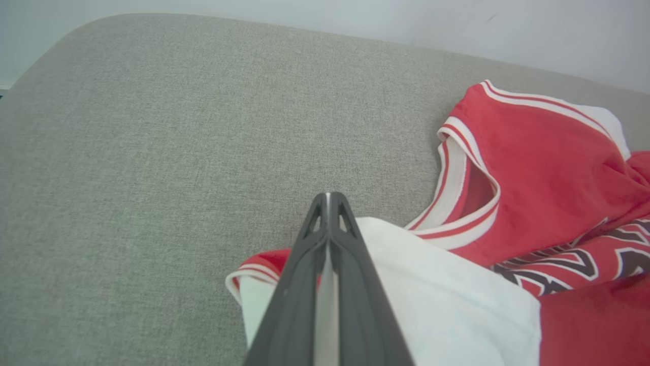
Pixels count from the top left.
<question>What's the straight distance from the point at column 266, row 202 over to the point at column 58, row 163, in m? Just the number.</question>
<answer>0.16</answer>
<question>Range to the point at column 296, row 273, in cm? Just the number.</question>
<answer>7</answer>
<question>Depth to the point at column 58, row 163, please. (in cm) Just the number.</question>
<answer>17</answer>
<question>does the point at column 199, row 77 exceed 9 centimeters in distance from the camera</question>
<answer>Yes</answer>
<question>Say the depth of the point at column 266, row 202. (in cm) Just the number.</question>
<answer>17</answer>
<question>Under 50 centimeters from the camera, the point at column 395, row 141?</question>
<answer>Yes</answer>
